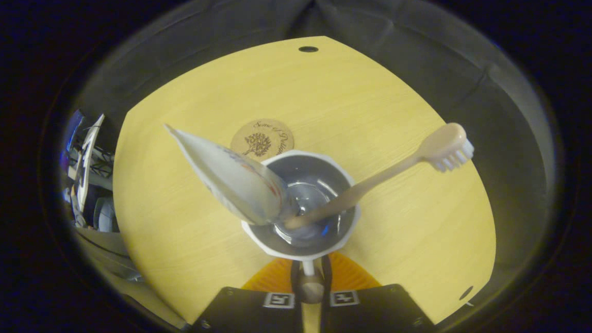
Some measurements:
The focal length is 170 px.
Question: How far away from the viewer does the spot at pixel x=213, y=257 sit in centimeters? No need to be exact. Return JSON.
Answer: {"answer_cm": 19}

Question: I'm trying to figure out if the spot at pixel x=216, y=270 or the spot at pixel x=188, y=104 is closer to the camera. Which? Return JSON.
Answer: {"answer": "spot at pixel x=216, y=270"}

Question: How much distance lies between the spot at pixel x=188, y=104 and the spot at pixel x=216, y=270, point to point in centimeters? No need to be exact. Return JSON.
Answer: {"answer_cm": 37}

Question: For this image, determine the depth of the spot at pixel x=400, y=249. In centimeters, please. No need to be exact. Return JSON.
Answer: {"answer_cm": 18}

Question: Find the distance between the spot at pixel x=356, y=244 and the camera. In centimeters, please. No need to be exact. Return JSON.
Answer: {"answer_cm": 19}

